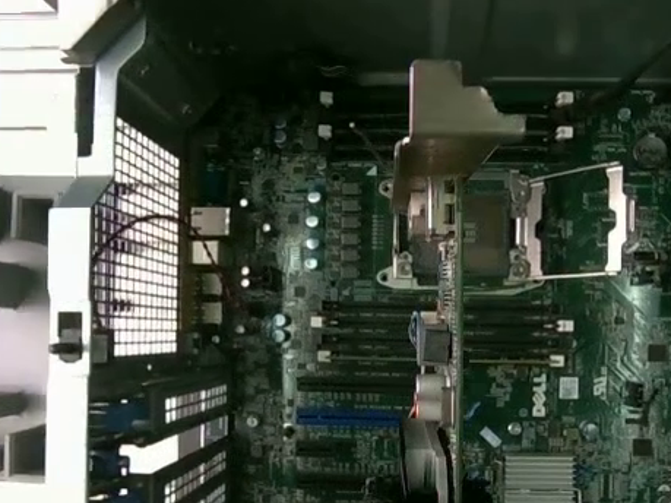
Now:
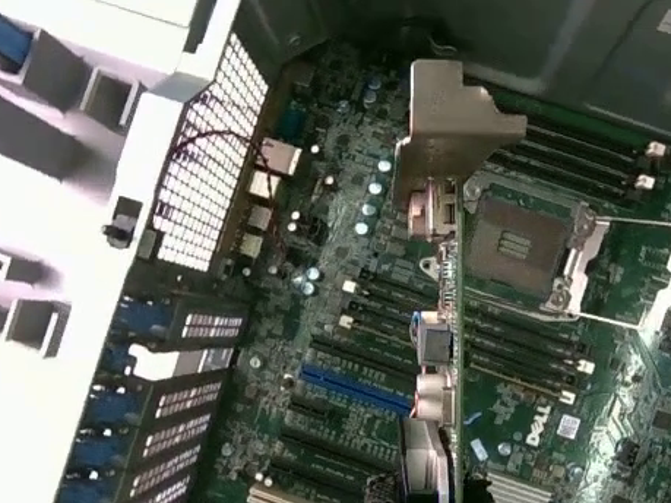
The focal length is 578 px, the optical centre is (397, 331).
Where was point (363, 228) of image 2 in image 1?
[313, 263]
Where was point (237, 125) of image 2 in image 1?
[159, 205]
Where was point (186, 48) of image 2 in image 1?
[80, 153]
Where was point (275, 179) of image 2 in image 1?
[213, 243]
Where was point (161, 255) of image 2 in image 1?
[121, 352]
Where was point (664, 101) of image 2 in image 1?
[557, 50]
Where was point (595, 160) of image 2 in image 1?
hidden
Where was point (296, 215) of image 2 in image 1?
[245, 271]
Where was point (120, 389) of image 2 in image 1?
[122, 491]
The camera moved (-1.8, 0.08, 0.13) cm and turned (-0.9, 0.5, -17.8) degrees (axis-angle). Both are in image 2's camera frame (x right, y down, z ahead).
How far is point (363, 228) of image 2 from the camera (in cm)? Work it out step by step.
In image 1: (313, 263)
Lens distortion: small
Without the rotation = (313, 263) rotated by (0.9, -0.5, 17.8) degrees = (334, 231)
Disparity in x = 334 - 363 = -29 px
Pixels from centre = 334 - 397 = -63 px
Depth = (focal length * move right - pixels from centre * move ahead) / disparity = (578 * (-1.8) - (-63) * 0.13) / (-29) = (-1040.4 - (-8.19)) / (-29) = -1032.21 / (-29) = 35.6 cm
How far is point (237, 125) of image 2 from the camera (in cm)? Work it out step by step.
In image 1: (159, 205)
Lens distortion: small
Without the rotation = (159, 205) rotated by (0.9, -0.5, 17.8) degrees = (204, 127)
Disparity in x = 204 - 237 = -33 px
Pixels from centre = 204 - 397 = -193 px
Depth = (focal length * move right - pixels from centre * move ahead) / disparity = (578 * (-1.8) - (-193) * 0.13) / (-33) = (-1040.4 - (-25.09)) / (-33) = -1015.31 / (-33) = 30.8 cm
